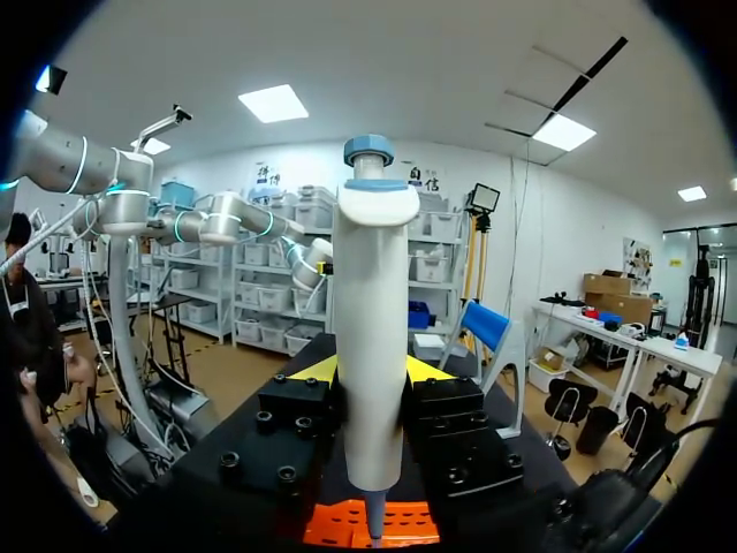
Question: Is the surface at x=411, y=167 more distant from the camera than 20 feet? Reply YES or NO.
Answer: NO

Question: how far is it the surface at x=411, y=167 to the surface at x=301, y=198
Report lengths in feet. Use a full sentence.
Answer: The straight-line distance between the surface at x=411, y=167 and the surface at x=301, y=198 is 4.4 feet.

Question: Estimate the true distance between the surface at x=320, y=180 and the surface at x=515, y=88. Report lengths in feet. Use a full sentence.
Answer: In the real scene, the surface at x=320, y=180 and the surface at x=515, y=88 are separated by 7.8 feet, point to point.

